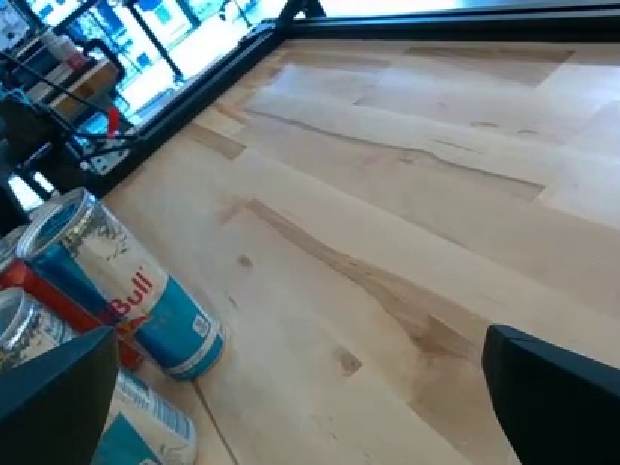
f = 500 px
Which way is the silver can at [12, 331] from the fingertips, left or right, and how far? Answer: Approximately 11.7 centimeters left.
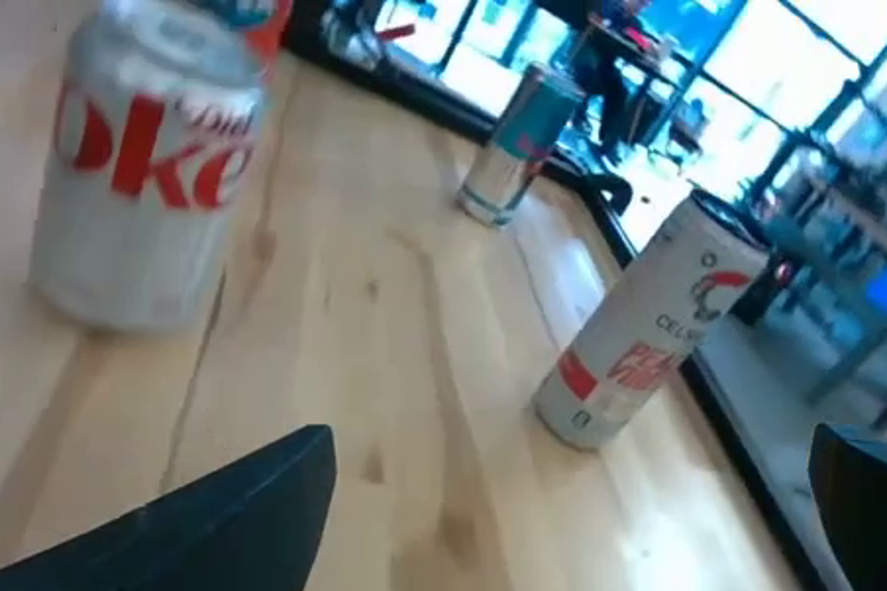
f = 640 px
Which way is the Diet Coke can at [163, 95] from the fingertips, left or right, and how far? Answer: Approximately 13.0 centimeters left.
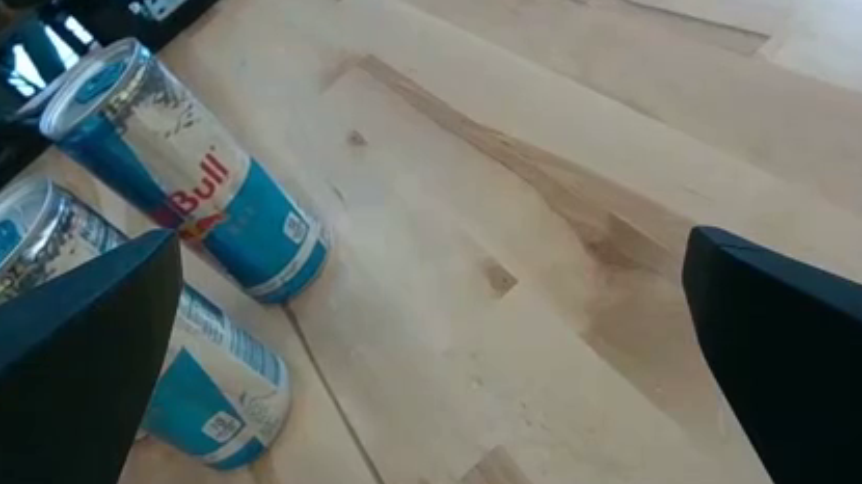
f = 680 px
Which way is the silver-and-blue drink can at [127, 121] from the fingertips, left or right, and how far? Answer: Approximately 10.6 centimeters left.
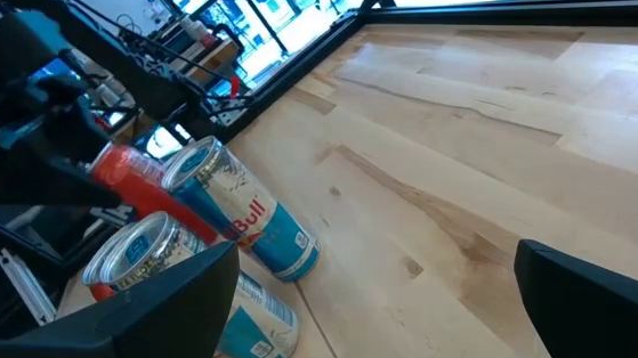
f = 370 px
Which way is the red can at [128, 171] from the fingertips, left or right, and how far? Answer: Approximately 18.8 centimeters left.
